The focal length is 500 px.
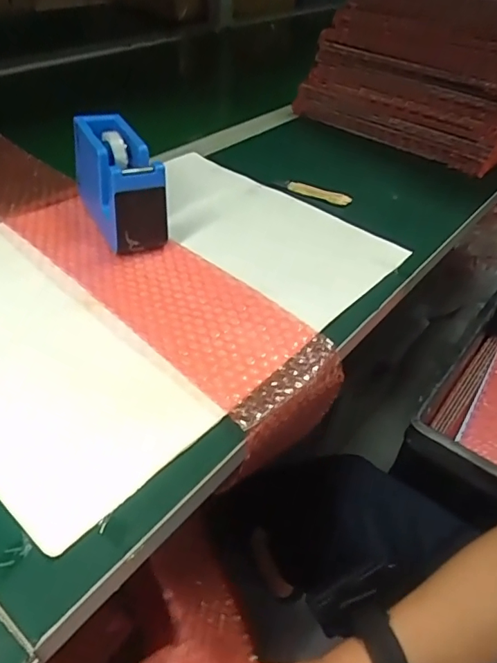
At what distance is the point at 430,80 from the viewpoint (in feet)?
1.96

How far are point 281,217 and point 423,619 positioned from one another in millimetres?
390

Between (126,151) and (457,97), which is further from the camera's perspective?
(457,97)

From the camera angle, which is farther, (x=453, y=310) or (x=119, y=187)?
(x=453, y=310)

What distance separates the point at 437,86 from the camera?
1.931 ft

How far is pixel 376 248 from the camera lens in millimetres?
502

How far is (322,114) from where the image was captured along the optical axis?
0.71 metres

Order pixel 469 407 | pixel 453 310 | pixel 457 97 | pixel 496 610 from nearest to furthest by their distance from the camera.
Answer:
pixel 496 610 → pixel 457 97 → pixel 469 407 → pixel 453 310

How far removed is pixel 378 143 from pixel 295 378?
46.7 centimetres

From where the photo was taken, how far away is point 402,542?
527 millimetres

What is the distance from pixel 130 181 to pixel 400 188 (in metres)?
0.34

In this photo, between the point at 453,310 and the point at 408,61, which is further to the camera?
the point at 453,310

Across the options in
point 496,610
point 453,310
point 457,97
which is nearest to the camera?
point 496,610

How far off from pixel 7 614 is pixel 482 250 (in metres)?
1.49

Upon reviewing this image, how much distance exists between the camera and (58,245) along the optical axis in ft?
1.41

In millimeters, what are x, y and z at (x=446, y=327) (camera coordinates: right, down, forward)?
(590, -13, 1480)

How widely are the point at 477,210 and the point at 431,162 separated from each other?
13.0 cm

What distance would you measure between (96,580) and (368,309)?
0.27m

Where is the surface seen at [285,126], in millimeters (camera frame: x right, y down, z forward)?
(52, -288, 700)

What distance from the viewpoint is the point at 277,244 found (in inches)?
22.52

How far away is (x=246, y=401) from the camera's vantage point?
0.32 metres

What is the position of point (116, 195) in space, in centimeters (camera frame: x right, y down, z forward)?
(-10.4, -10.7, 39.2)

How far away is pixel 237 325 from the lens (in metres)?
0.38
